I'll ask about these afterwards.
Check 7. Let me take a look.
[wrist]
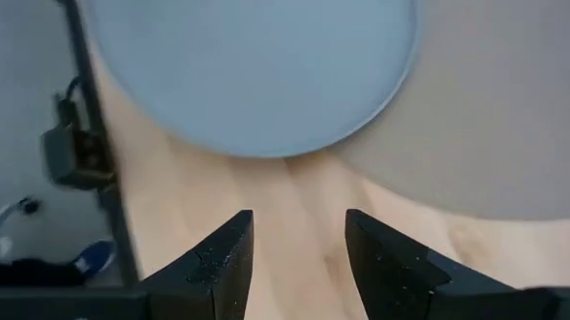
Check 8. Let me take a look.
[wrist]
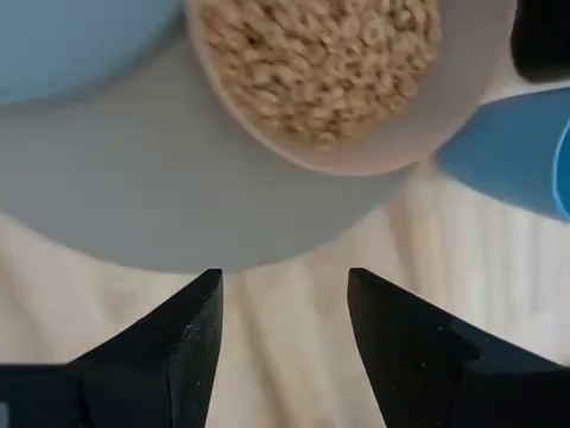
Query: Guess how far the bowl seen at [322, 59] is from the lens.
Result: It's about 21 cm away.
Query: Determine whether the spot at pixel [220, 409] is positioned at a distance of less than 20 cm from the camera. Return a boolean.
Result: false
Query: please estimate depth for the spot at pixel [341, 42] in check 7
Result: The camera is 28 cm from the spot at pixel [341, 42] in check 7.
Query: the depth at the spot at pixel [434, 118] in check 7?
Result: Looks like 25 cm.
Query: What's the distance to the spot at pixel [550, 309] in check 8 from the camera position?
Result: It's about 39 cm away.
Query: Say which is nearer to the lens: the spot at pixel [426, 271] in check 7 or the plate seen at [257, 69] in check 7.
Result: That's the spot at pixel [426, 271] in check 7.
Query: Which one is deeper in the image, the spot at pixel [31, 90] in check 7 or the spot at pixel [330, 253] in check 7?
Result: My answer is the spot at pixel [31, 90] in check 7.
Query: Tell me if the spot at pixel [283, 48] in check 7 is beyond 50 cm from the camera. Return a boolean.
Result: false
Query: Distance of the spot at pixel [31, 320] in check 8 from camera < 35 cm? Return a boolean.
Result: true
